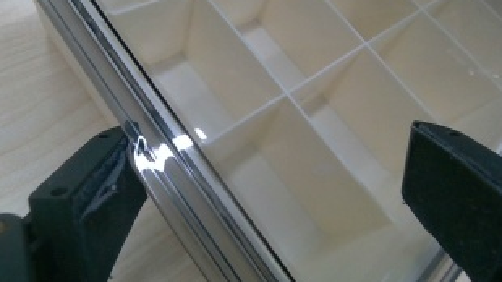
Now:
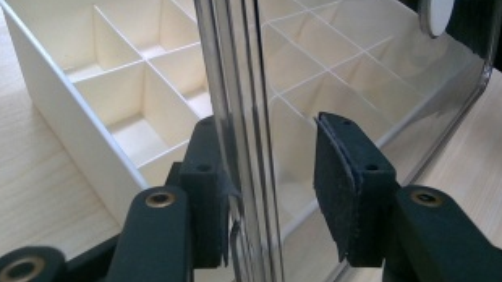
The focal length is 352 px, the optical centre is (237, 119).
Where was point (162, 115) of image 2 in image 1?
[215, 62]
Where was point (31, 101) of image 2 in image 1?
[46, 31]
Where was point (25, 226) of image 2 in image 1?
hidden
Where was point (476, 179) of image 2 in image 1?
out of view
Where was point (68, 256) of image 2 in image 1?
hidden
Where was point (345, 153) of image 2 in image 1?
on the gripper
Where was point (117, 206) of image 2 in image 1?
hidden
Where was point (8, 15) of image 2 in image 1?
out of view
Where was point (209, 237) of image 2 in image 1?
on the gripper
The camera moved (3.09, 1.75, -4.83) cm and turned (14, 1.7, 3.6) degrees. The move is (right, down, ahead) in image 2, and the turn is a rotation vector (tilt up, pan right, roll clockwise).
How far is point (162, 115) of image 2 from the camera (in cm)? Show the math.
Same point in image 1: (215, 62)
Lens distortion: small
Without the rotation = (215, 62) rotated by (-14, -1.7, -3.6) degrees = (204, 150)
Parallax in x = 204 − 162 = 42 px
Pixels from centre = 204 − 237 = -33 px
Depth = (focal length × move right − pixels from centre × move ahead) / parallax = (352 × 3.09 − (-33) × (-4.83)) / 42 = (1087.68 − 159.39) / 42 = 928.29 / 42 = 22.1 cm
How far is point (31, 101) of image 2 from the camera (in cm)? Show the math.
Same point in image 1: (46, 31)
Lens distortion: small
Without the rotation = (46, 31) rotated by (-14, -1.7, -3.6) degrees = (35, 130)
Parallax in y = 130 − 101 = 29 px
Pixels from centre = 130 − 119 = 11 px
Depth = (focal length × move down − pixels from centre × move ahead) / parallax = (352 × 1.75 − 11 × (-4.83)) / 29 = (616 − (-53.13)) / 29 = 669.13 / 29 = 23.1 cm
